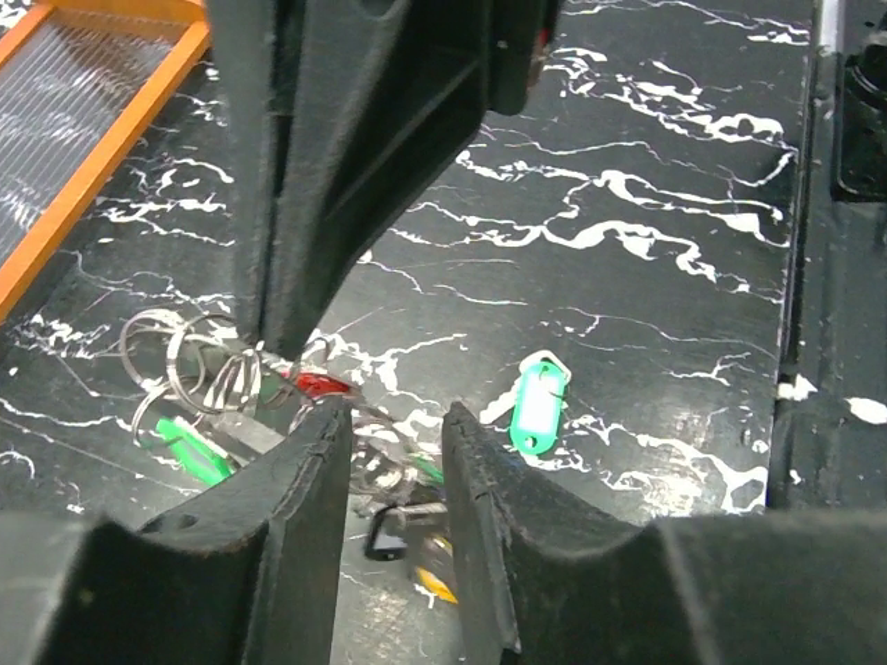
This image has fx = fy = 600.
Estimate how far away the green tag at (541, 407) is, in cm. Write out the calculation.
True size: about 2.2 cm
Opposite edges: (516, 402), (561, 411)
Apparent size = sqrt((561 - 516)^2 + (411 - 402)^2) = 46 px
Depth = focal length * true size / apparent size = 600 * 2.2 / 46 = 28.7 cm
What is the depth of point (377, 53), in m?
0.098
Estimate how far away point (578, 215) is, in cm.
36.0
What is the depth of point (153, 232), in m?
0.400
